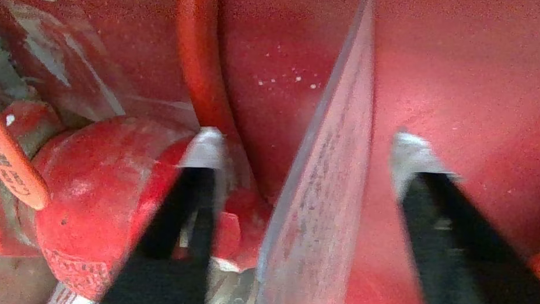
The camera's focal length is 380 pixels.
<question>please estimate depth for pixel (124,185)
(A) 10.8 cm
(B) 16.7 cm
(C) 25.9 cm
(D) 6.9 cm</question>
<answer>B</answer>
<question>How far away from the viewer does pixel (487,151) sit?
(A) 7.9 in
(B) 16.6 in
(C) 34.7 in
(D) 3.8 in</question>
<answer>A</answer>
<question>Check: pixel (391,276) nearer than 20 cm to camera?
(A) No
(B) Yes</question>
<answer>A</answer>
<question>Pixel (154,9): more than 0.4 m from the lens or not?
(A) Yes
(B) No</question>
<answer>B</answer>
